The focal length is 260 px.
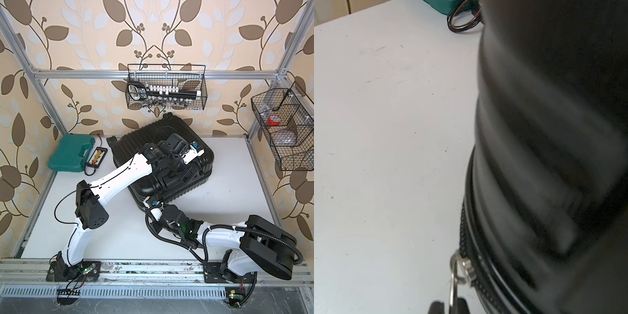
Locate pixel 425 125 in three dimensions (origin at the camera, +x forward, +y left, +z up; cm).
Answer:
(30.4, 5.4, 3.4)

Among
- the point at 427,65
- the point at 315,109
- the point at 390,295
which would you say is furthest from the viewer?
the point at 427,65

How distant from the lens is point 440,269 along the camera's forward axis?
203 mm

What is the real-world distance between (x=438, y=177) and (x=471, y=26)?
29.4 cm

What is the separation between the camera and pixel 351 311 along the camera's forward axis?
0.18 metres

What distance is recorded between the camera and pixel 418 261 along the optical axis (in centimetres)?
20.5

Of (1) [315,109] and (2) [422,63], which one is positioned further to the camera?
(2) [422,63]

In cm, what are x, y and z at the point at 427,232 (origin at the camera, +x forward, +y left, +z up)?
(22.1, 3.8, -6.0)

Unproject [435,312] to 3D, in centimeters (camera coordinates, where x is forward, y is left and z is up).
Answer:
(8.5, 1.2, -4.8)

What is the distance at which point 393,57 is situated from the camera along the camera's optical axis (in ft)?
1.29

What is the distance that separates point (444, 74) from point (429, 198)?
18.8cm

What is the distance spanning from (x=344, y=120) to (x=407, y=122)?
77 millimetres

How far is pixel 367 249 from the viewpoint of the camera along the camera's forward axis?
0.21 m

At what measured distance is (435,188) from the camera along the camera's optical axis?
0.25 meters

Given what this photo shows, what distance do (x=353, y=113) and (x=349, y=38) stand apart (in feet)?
0.61

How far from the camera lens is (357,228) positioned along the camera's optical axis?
21.9cm

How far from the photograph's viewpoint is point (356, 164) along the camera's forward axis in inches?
10.35

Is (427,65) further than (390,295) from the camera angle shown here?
Yes

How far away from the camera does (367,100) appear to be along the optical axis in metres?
0.33

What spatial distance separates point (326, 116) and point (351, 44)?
165 mm

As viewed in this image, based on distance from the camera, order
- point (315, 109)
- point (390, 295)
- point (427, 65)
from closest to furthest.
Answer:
point (390, 295) < point (315, 109) < point (427, 65)

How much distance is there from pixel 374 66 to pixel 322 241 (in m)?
0.25
